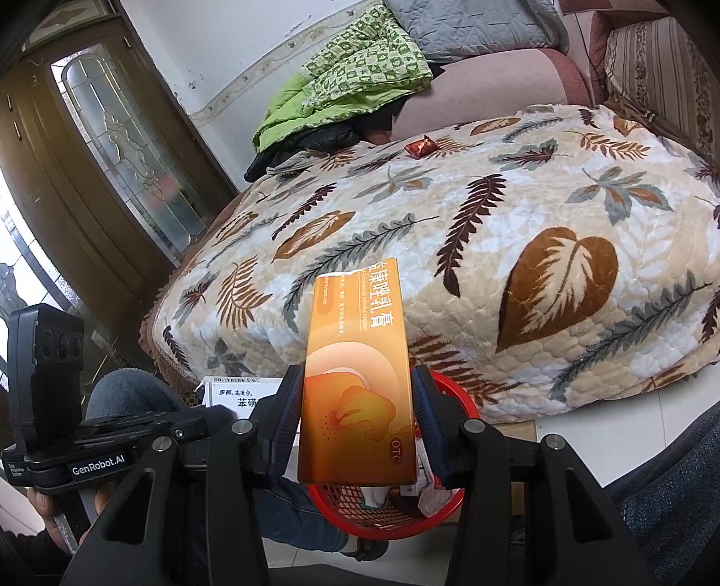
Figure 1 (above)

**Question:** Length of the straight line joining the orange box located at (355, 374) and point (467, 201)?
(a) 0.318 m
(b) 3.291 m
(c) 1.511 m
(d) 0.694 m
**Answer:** a

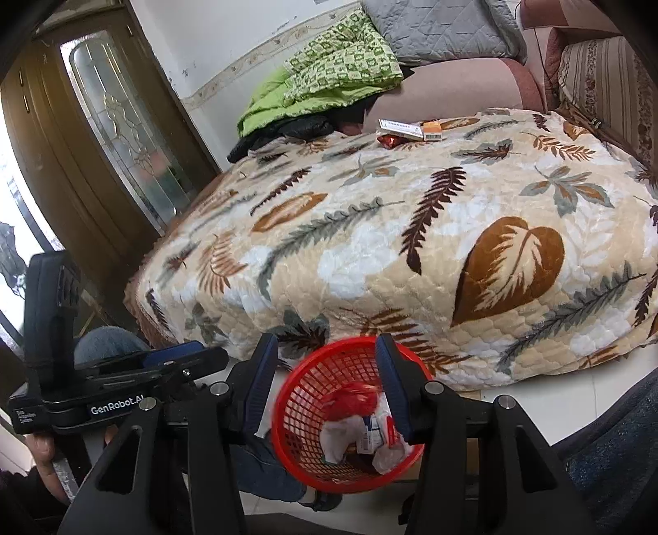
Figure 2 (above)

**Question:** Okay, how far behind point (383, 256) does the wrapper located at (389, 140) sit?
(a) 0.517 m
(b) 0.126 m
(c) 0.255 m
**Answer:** c

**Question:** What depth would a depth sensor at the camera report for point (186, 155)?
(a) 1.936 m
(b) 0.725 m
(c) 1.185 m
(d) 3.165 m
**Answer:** c

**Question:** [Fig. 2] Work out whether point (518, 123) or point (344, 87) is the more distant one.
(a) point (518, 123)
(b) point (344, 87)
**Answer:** b

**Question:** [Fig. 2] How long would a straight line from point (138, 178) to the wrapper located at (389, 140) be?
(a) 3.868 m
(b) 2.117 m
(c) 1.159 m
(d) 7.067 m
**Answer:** c

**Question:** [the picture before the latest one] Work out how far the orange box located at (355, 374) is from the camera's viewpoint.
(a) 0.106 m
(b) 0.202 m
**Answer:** a

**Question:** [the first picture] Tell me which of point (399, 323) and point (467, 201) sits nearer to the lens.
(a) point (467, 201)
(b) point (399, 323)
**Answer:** b

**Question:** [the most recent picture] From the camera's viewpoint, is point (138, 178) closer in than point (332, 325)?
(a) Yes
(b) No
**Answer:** b

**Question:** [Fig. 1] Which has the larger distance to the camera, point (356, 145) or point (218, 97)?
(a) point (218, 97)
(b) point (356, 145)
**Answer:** a

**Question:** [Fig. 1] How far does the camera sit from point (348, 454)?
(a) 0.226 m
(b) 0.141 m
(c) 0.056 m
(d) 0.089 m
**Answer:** d

